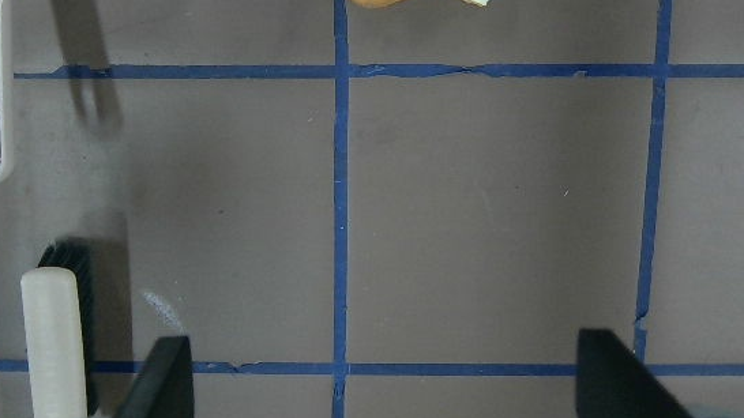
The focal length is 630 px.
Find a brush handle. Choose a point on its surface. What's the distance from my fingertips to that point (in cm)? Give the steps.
Where the fingertips would meet: at (379, 347), depth ≈ 16.0 cm
Brush handle: at (49, 290), depth ≈ 44.5 cm
Ahead = object depth − fingertip depth = 44.5 − 16.0 = 28.5 cm
Right of the fingertips ≈ -21.1 cm
Down from the fingertips ≈ 6.3 cm
Straight-line distance = √(ahead² + right² + down²) = √(28.5² + (-21.1)² + 6.3²) = 36.0 cm
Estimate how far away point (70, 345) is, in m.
0.454
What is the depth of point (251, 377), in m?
0.511
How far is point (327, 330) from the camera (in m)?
0.504
